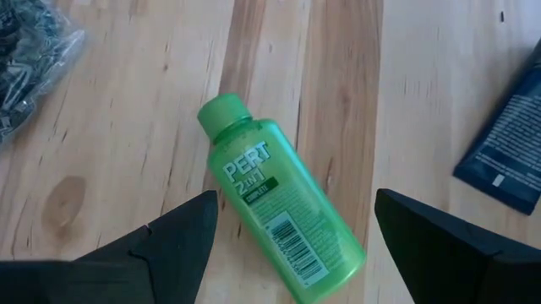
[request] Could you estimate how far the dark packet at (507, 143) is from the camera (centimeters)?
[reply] Around 14.1 cm.
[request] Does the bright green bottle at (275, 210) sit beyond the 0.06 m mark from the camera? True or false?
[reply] true
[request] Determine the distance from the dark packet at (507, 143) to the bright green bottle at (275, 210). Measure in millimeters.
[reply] Somewhere around 127 mm.
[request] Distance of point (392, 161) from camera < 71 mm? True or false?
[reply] false
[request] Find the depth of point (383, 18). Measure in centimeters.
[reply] Depth: 16.0 cm.
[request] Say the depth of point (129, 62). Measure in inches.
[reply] Its depth is about 5.7 in.
